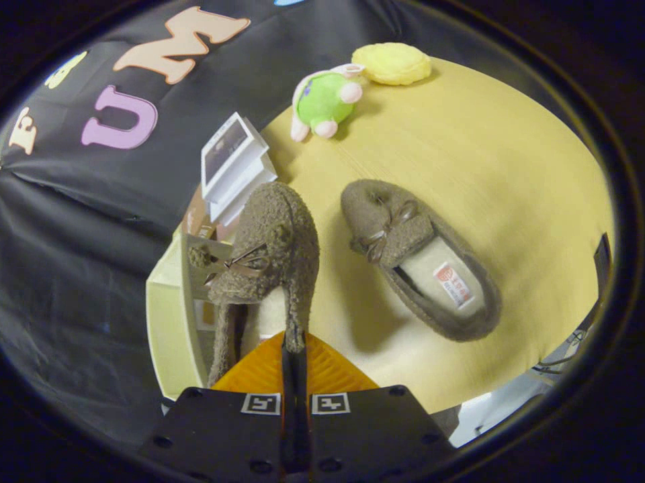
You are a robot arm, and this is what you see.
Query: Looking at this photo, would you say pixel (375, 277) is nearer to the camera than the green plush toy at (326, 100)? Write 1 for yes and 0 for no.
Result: 1
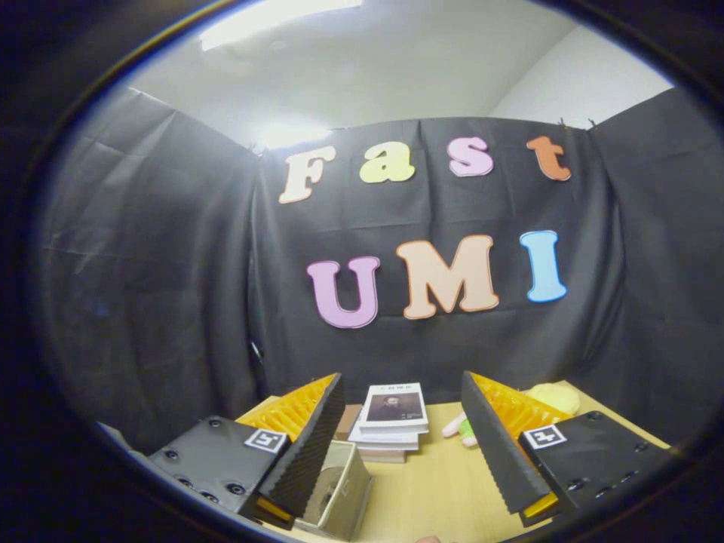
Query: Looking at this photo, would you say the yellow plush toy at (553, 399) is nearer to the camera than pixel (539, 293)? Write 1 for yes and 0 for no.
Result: 1
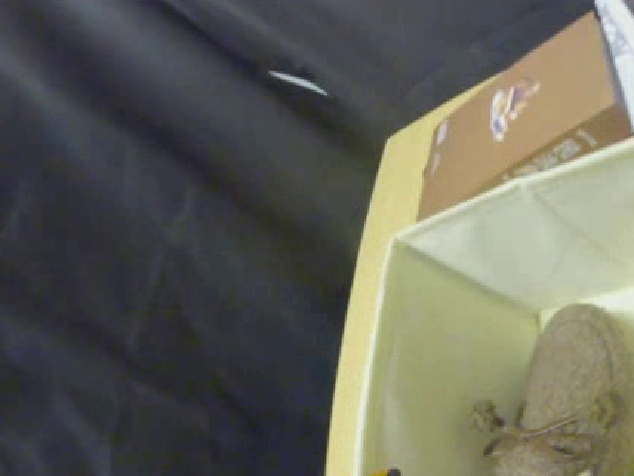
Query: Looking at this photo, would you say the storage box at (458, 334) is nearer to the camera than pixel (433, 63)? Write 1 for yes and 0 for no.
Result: 1
